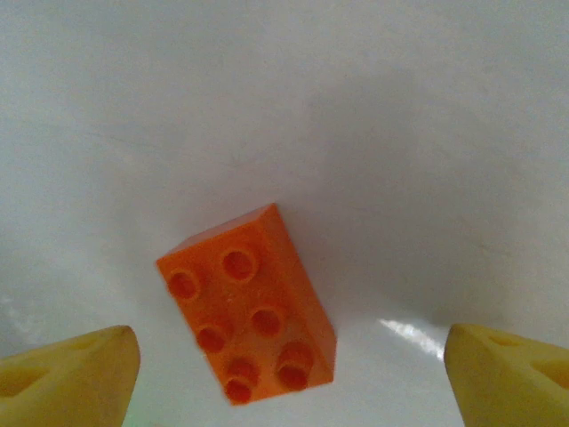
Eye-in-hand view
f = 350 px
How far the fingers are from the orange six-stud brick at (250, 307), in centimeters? 1.6 centimeters
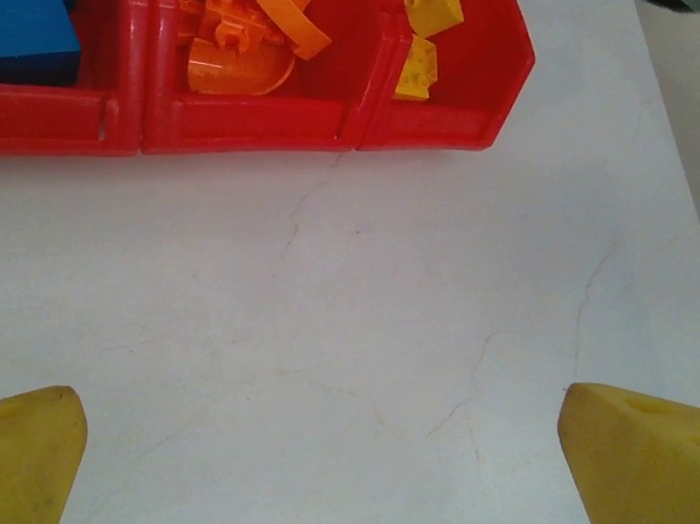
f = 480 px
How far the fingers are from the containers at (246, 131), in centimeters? 16.5 centimeters
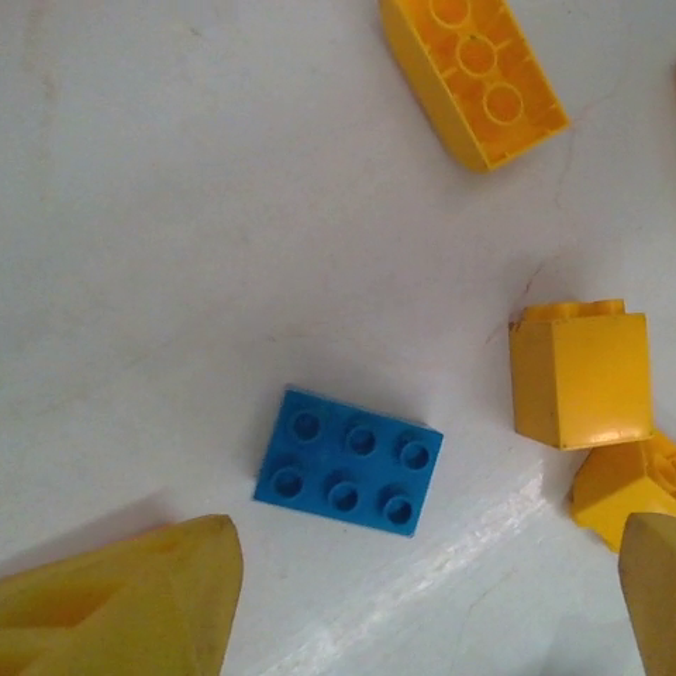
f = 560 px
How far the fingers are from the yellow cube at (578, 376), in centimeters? 8.3 centimeters
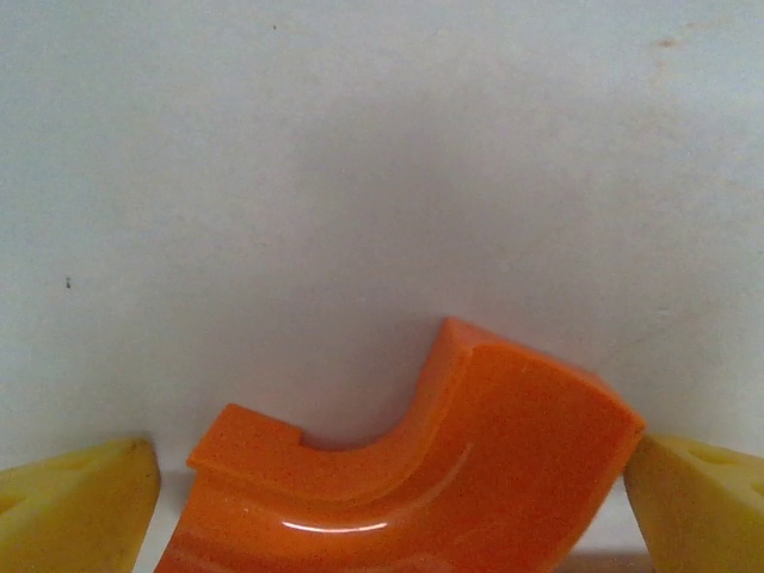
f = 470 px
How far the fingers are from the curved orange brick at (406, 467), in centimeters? 1.9 centimeters
